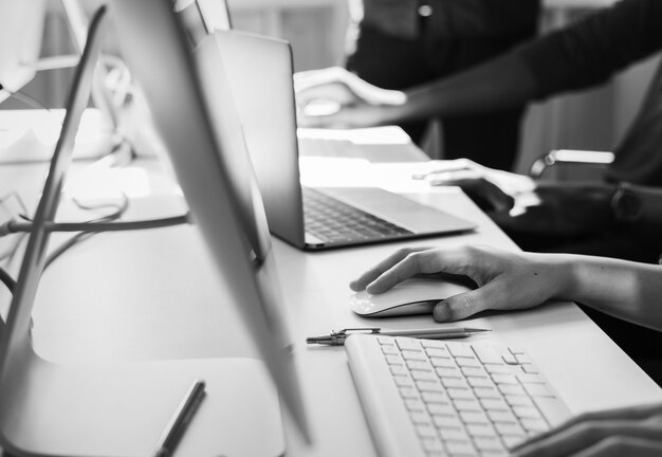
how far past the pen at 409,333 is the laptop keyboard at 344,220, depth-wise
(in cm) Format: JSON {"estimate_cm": 26.7}
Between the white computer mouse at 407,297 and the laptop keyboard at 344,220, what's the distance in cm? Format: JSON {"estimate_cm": 23.6}
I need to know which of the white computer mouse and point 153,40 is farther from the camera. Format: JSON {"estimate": "white computer mouse"}
